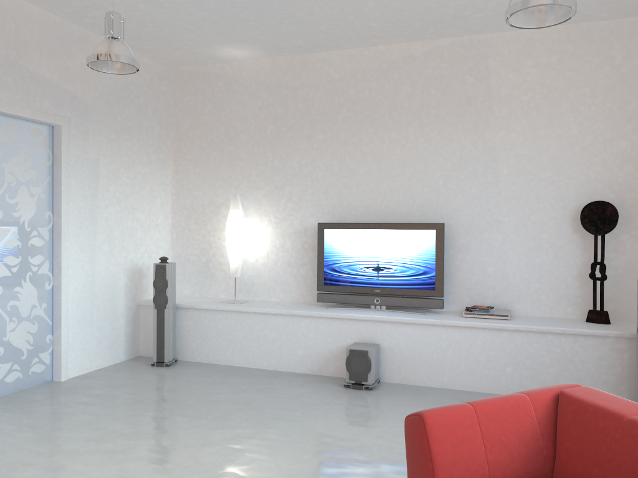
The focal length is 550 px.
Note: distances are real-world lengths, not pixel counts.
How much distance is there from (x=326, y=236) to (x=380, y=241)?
2.01ft

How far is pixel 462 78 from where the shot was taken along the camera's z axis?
5713 mm

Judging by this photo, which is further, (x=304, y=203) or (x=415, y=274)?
(x=304, y=203)

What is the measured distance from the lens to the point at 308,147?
632 cm

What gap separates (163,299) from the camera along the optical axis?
5.92 metres

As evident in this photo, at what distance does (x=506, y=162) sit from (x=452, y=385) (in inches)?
89.8

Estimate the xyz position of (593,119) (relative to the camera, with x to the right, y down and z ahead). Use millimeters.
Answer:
(2628, -1142, 5290)

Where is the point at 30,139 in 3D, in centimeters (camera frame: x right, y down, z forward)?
(-266, -92, 510)

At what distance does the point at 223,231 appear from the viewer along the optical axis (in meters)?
6.72

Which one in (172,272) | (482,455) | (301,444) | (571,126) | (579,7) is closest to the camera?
(482,455)

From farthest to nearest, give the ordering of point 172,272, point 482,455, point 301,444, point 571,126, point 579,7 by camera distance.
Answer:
point 172,272
point 571,126
point 579,7
point 301,444
point 482,455

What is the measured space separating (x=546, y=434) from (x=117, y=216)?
16.2ft

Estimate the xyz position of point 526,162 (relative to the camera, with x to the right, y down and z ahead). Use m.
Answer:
(2.07, -0.76, 5.50)

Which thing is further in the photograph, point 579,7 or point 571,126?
point 571,126

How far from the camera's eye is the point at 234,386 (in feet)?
17.2

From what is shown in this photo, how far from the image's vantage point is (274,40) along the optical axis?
5880mm

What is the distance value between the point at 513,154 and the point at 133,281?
4.36 m

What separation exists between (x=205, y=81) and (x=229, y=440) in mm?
4495

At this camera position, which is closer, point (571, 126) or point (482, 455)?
point (482, 455)

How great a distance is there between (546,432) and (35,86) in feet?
16.3

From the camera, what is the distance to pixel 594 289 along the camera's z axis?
511 centimetres

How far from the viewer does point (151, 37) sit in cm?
582

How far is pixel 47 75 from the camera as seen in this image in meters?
5.15
